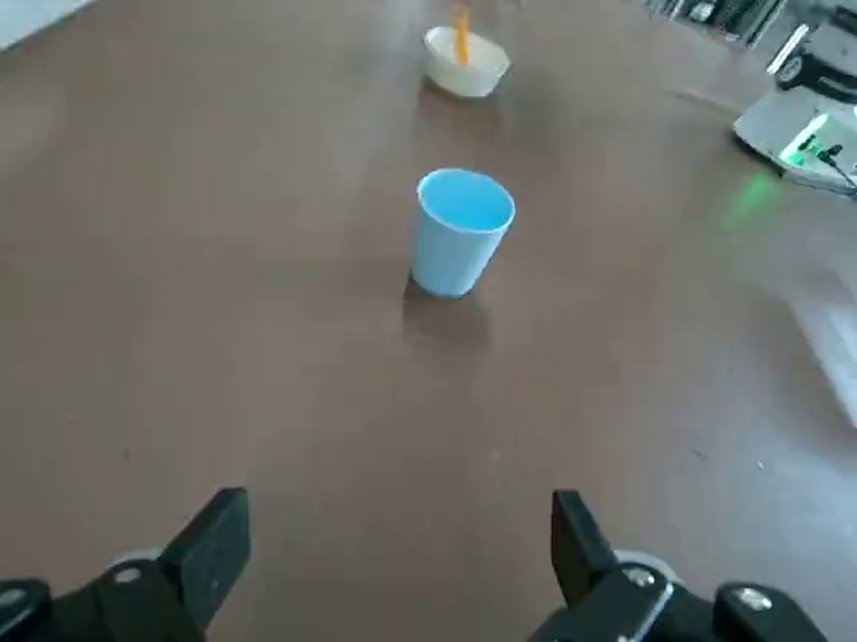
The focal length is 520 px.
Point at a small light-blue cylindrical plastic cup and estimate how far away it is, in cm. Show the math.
Pixel: (465, 207)
Opposite edges: (460, 295), (467, 170)
Size in pixels = √((467 − 460)² + (295 − 170)²) = 125 px
Real size ≈ 10.3 cm
Depth = focal length × real size / size in pixels = 520 × 10.3 / 125 = 42.8 cm
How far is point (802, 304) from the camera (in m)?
0.598
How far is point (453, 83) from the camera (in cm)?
68.9
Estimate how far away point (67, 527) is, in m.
0.265
